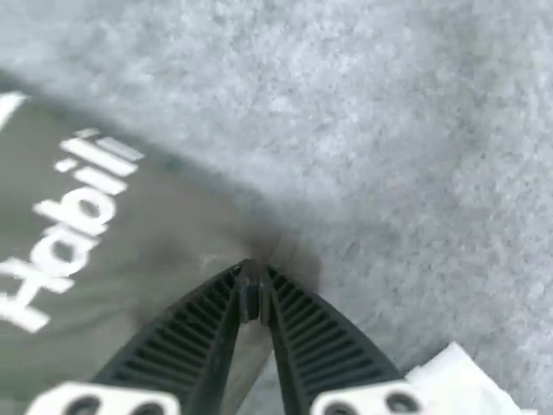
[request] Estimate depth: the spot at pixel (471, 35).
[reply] Approximately 14.7cm.
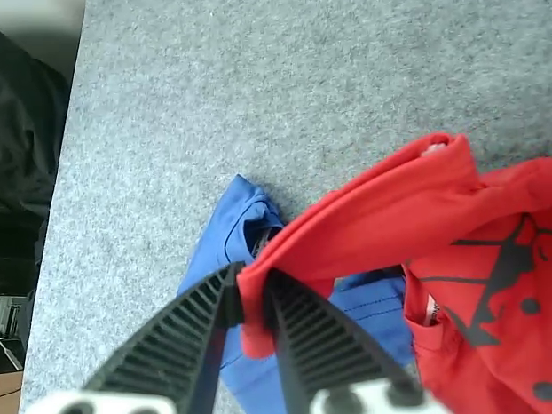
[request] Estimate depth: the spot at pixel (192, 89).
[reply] Approximately 38.3cm.
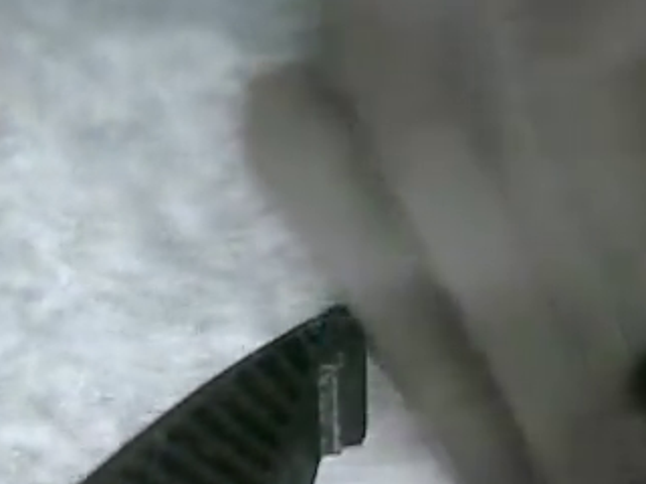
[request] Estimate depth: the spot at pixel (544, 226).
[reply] Approximately 10.4cm.
